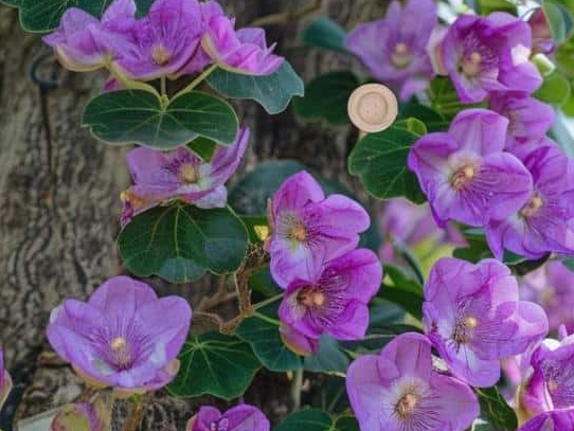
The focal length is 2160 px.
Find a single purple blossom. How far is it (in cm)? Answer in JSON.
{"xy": [121, 336], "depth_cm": 92.2}
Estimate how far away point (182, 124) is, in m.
0.938
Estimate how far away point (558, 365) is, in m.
0.971
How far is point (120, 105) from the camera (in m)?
0.942
